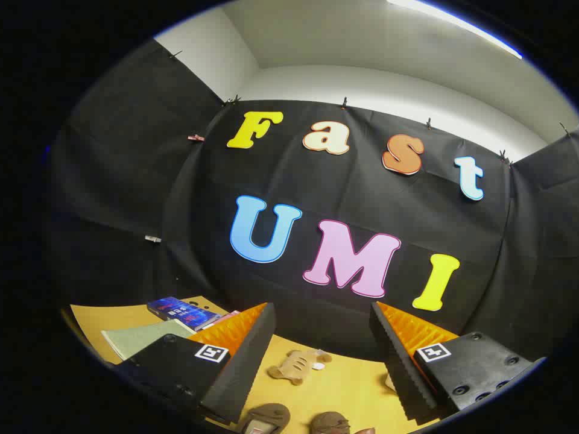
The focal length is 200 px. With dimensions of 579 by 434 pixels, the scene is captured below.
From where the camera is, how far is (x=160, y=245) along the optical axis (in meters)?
1.013

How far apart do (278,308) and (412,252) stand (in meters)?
0.656

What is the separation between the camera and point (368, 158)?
855 mm

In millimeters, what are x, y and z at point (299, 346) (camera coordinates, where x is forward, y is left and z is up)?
(639, -11, -596)

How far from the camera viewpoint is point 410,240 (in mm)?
711

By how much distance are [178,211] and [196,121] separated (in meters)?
0.713

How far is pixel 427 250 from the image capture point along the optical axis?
67.7 centimetres

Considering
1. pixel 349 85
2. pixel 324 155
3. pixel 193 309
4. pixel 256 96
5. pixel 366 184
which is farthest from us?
pixel 256 96

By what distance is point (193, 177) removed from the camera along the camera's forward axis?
3.800 ft

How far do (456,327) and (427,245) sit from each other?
0.528 metres

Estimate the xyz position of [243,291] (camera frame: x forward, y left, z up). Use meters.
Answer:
(0.886, 0.238, -0.407)

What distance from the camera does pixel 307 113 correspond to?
1038 mm

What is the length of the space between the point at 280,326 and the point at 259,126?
127.1 centimetres

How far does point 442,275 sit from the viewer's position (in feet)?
2.064

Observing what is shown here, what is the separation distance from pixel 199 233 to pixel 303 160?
2.367 feet

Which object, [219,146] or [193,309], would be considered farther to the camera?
[219,146]

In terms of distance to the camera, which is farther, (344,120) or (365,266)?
(344,120)

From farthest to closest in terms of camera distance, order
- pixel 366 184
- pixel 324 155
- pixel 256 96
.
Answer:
1. pixel 256 96
2. pixel 324 155
3. pixel 366 184

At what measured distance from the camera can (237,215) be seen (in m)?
0.986

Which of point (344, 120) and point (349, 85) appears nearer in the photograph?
point (344, 120)

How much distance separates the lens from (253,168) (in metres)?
1.036

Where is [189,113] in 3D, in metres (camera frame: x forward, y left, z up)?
(1.024, 0.715, 0.783)

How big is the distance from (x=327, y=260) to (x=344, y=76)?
155.4 cm
